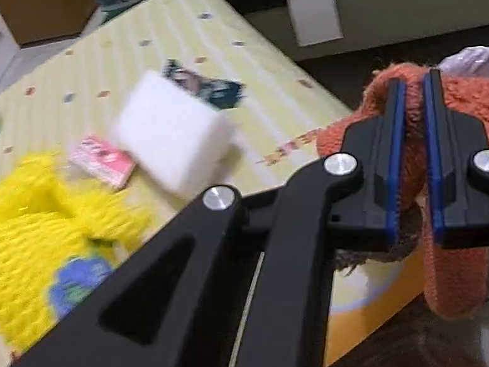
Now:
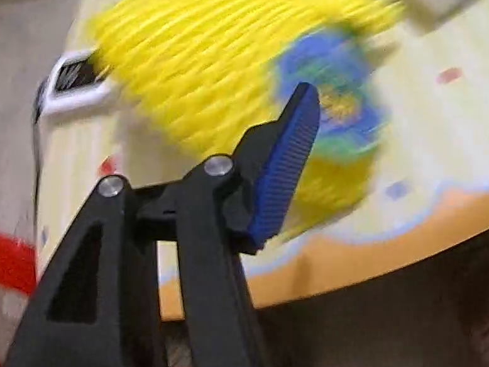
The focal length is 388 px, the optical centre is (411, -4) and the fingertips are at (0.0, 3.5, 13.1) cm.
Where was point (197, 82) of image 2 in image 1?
[12, 312]
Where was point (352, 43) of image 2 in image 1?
[107, 260]
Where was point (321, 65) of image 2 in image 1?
[81, 292]
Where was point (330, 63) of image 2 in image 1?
[88, 288]
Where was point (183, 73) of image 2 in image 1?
[2, 304]
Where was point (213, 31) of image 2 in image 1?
[10, 268]
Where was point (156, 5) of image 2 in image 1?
out of view
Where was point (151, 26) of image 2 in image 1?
out of view
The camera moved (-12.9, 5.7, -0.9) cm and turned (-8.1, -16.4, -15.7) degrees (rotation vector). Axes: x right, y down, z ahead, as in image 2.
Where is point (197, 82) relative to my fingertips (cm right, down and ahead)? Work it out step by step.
Match in image 1: (12, 312)
Lens distortion: too large to triangulate
Depth by eye ~ 14.6 cm
Right of the camera ~ -9.2 cm
Down from the camera ~ 3.7 cm
Offset = (right, down, depth) - fingertips = (-9.2, 3.7, 14.6) - (0.0, 3.5, 13.1) = (-9.2, 0.2, 1.5) cm
Would closing now pinch that exact spot? no
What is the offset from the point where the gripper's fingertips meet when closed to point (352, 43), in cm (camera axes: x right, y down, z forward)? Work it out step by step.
Match in image 1: (107, 260)
Lens distortion: too large to triangulate
Depth by eye ~ 20.9 cm
Right of the camera = (x - centre x) * depth / focal length = (352 - 411) * 20.9 / 388 = -3.2 cm
Down from the camera = (y - centre y) * depth / focal length = (43 - (-4)) * 20.9 / 388 = 2.5 cm
Offset = (right, down, depth) - fingertips = (-3.2, 2.5, 20.9) - (0.0, 3.5, 13.1) = (-3.2, -1.0, 7.8) cm
Would closing now pinch that exact spot? no
